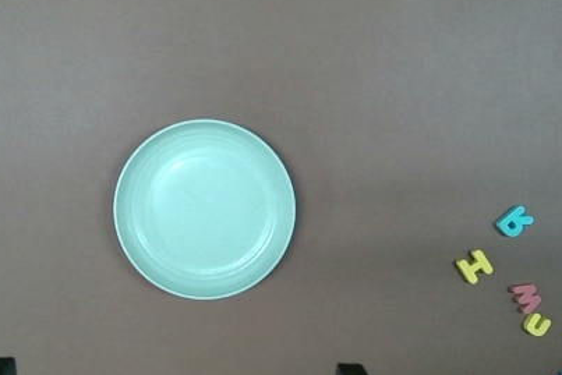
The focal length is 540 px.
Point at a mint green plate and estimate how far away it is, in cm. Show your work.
Location: (204, 204)
Edge pixels: (115, 209), (294, 209)
Apparent size = 294 - 115 = 179 px
True size ≈ 19.8 cm
Distance from the camera = focal length · true size / apparent size = 540 · 19.8 / 179 = 59.7 cm
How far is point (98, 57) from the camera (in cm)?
60.4
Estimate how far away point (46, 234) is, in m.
0.62
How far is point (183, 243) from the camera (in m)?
0.62
